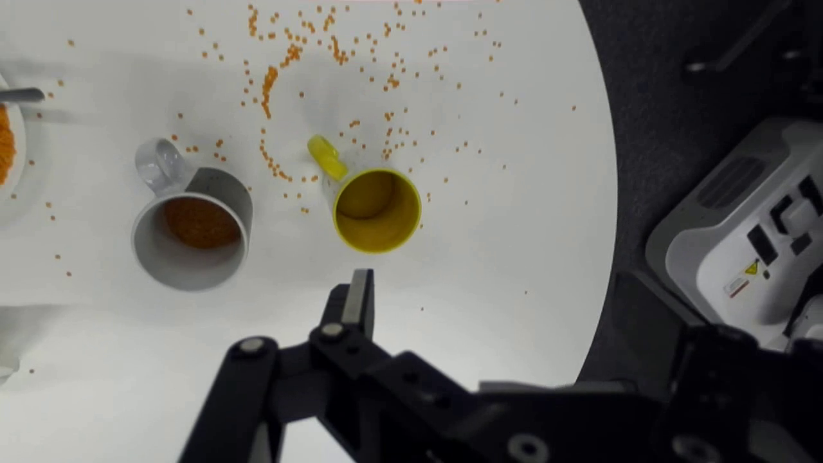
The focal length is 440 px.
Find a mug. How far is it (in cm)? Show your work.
Location: (189, 269)
Edge pixels: (188, 290), (194, 169)
Size in pixels = √((194 − 188)² + (290 − 169)²) = 121 px
True size ≈ 11.3 cm
Distance = focal length × true size / size in pixels = 440 × 11.3 / 121 = 41.1 cm
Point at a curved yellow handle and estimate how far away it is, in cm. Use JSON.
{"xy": [321, 148], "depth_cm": 39.4}
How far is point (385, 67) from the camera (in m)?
0.448
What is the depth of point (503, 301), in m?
0.591
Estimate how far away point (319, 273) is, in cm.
50.8
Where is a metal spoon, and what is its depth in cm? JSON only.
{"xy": [33, 94], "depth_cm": 36.8}
